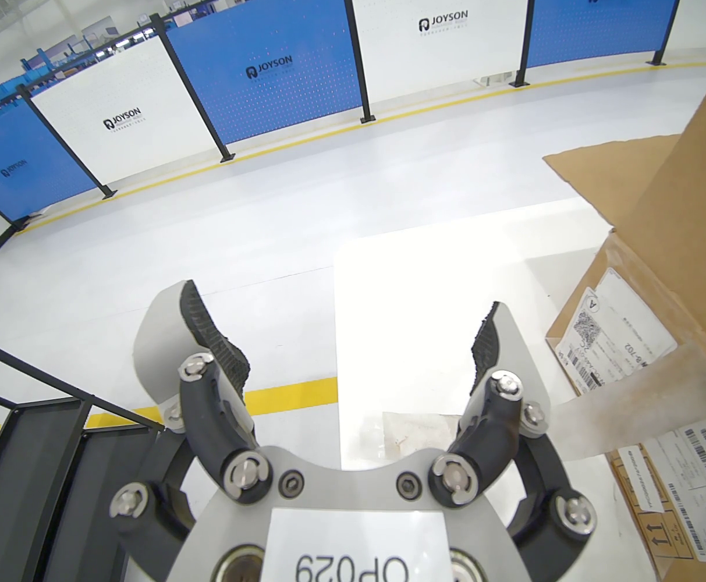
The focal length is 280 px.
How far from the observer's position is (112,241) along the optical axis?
2.10m

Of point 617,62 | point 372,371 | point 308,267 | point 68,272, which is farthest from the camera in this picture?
point 617,62

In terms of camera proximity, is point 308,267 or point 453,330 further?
point 308,267

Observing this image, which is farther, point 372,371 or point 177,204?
point 177,204

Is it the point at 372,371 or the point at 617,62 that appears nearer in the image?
the point at 372,371

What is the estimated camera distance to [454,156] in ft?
6.21

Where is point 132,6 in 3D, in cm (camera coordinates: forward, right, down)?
(233.8, -212.8, -275.7)

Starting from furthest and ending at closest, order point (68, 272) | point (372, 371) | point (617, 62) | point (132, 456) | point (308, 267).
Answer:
point (617, 62) > point (68, 272) > point (308, 267) > point (132, 456) > point (372, 371)

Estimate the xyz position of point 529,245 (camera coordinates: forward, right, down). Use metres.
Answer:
(0.425, 0.269, -0.070)

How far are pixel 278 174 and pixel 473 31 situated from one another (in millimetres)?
2010

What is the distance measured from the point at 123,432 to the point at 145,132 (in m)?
2.67

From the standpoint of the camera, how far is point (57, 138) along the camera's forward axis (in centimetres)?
231.7

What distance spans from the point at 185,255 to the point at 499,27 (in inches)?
120.43

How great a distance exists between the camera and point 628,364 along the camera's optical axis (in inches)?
8.63

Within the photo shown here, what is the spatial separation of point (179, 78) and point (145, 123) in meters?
0.53

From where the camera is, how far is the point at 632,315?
21.0 centimetres

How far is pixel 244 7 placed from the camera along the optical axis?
1.93 metres

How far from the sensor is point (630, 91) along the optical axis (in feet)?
6.81

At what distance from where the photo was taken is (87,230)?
233.0 cm

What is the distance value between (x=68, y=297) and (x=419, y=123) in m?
2.94

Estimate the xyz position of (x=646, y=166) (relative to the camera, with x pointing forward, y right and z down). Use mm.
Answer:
(252, 285, -121)

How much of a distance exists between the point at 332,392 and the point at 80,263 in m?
2.29

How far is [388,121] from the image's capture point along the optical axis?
8.117 feet
